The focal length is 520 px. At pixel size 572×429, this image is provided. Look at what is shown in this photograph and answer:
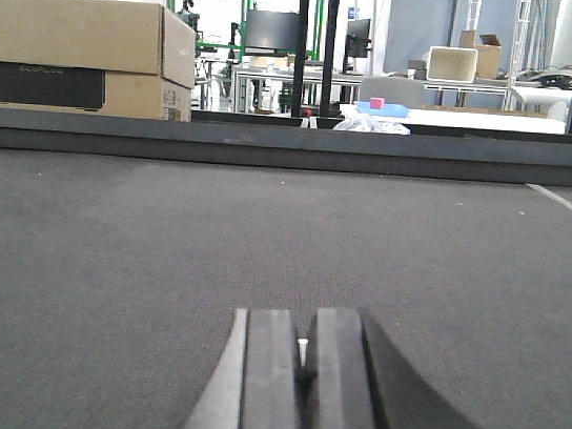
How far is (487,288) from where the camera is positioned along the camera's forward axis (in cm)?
55.5

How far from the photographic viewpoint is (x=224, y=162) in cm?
102.7

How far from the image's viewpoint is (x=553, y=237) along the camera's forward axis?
72.6 centimetres

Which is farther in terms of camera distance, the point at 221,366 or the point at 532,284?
the point at 532,284

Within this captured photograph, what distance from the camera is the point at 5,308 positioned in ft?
1.532

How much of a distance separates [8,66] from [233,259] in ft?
2.310

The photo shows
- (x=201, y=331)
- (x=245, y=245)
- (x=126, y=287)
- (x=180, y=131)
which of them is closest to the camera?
(x=201, y=331)

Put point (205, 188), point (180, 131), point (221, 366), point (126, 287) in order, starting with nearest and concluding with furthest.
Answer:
point (221, 366)
point (126, 287)
point (205, 188)
point (180, 131)

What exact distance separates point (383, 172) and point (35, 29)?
0.707m

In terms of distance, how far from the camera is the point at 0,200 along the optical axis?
741 mm

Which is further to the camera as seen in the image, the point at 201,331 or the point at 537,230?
the point at 537,230

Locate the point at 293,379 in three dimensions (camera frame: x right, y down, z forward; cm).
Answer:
(0.1, 2.9, 9.3)

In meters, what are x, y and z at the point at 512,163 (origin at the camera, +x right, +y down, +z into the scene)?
(0.437, -0.099, 0.998)

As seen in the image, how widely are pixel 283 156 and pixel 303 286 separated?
0.516 m

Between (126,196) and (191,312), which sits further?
(126,196)

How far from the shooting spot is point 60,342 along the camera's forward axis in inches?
16.59

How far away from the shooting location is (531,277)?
1.927 ft

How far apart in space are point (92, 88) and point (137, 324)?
699mm

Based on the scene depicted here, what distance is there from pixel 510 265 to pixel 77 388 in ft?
1.586

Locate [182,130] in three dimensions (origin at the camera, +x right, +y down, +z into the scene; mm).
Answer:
(-198, -160, 1004)

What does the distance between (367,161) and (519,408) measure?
685 mm

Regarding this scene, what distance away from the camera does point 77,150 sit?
1.034 meters

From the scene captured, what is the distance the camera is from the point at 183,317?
468 millimetres
